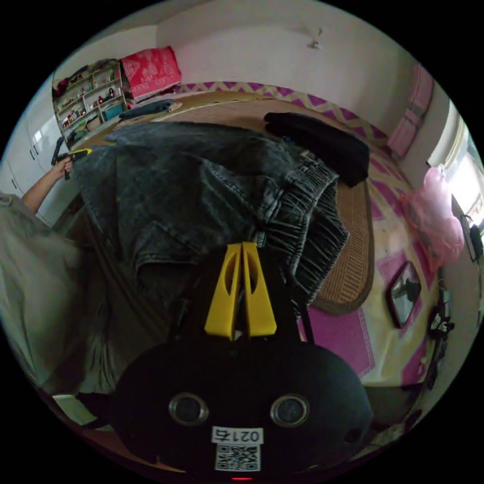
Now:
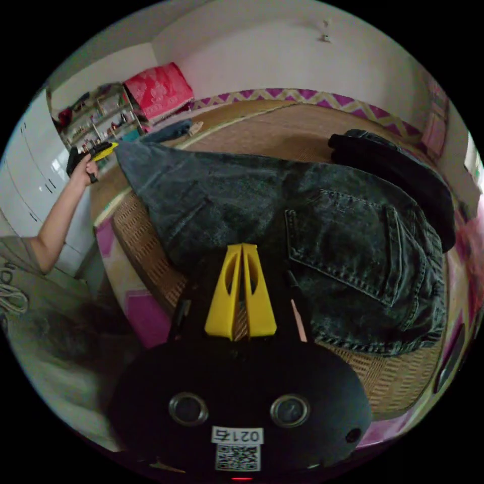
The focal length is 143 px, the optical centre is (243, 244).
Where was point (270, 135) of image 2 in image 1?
[230, 116]
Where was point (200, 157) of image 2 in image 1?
[171, 125]
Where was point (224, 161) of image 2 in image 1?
[186, 127]
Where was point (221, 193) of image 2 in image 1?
[177, 141]
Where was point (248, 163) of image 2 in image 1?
[202, 128]
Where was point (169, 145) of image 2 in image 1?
[150, 117]
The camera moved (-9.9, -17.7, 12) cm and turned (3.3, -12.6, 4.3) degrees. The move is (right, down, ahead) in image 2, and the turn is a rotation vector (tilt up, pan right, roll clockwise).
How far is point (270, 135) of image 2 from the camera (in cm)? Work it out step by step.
Match in image 1: (230, 116)
Lens distortion: too large to triangulate
Estimated depth ≈ 46.4 cm
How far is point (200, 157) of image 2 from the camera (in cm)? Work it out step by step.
Match in image 1: (171, 125)
Lens distortion: too large to triangulate
Estimated depth ≈ 40.8 cm
